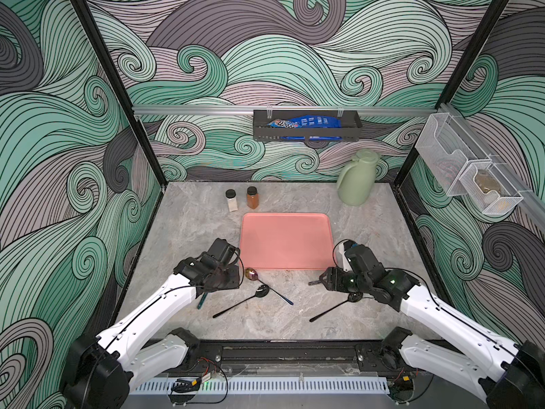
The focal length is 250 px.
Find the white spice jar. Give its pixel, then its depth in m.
(230, 193), 1.059 m
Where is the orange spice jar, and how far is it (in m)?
(252, 196), 1.069 m
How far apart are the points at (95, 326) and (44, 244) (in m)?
0.342
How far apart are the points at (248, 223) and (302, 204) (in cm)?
27.1
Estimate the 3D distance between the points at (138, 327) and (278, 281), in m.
0.546
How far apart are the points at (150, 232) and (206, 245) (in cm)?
25.5
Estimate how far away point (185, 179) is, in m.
1.267
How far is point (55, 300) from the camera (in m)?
0.647
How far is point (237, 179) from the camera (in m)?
1.265
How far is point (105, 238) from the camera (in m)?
0.843
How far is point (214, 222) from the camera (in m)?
1.081
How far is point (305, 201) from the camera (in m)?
1.161
